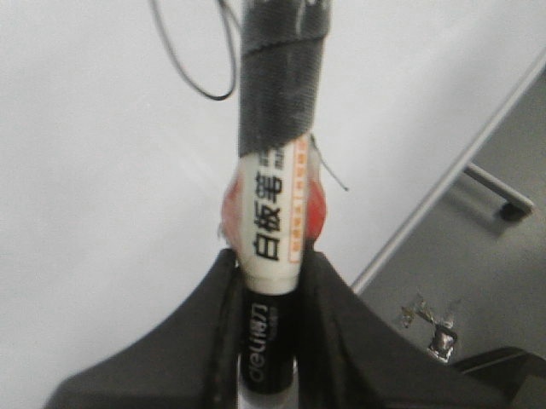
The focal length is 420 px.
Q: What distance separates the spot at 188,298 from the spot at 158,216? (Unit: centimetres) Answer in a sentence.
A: The spot at 158,216 lies at a distance from the spot at 188,298 of about 18.0 centimetres.
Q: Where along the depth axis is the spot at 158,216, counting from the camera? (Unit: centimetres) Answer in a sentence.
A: Seen from the camera, the spot at 158,216 lies at a depth of 26.5 centimetres.
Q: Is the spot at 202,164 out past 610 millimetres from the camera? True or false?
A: False.
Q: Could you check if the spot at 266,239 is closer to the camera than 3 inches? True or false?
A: False.
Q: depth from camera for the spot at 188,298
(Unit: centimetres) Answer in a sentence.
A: Seen from the camera, the spot at 188,298 lies at a depth of 9.4 centimetres.
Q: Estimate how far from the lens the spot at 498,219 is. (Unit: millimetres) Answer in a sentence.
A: The spot at 498,219 is at a depth of 1212 millimetres.
